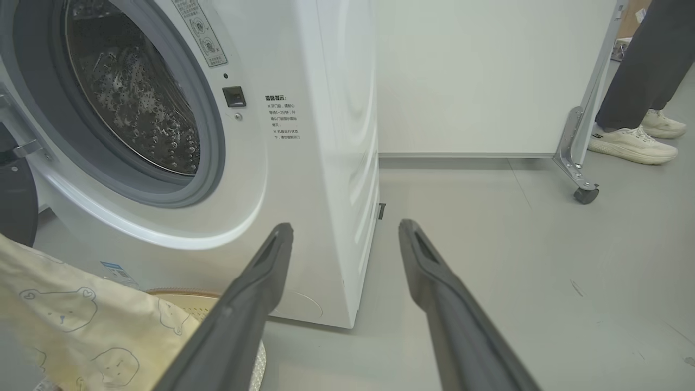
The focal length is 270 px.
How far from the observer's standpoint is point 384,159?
1081 millimetres

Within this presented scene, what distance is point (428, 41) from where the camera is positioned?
74.2cm

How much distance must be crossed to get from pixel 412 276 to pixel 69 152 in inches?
21.79

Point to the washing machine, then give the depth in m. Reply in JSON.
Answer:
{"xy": [326, 163], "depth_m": 0.304}

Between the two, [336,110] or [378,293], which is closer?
[336,110]

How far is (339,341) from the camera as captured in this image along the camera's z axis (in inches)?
20.54

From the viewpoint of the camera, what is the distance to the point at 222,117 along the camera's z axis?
308mm

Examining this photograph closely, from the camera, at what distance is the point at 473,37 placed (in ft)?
2.358

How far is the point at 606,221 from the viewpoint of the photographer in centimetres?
68.9

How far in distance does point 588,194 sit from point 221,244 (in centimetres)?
93.6

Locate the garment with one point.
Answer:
(71, 320)

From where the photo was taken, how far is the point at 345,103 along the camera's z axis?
1.154 ft

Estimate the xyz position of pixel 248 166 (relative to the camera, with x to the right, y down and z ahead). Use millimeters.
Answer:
(-122, -36, 344)

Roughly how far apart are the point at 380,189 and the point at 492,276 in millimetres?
430

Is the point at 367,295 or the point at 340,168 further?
the point at 367,295

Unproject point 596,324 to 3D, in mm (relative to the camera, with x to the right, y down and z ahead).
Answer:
(478, 245, 489)

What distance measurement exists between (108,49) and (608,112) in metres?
1.424

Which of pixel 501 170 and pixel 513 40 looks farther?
pixel 501 170

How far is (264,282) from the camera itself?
0.081 metres

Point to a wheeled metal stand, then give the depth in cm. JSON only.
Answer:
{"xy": [568, 149], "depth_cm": 83.7}
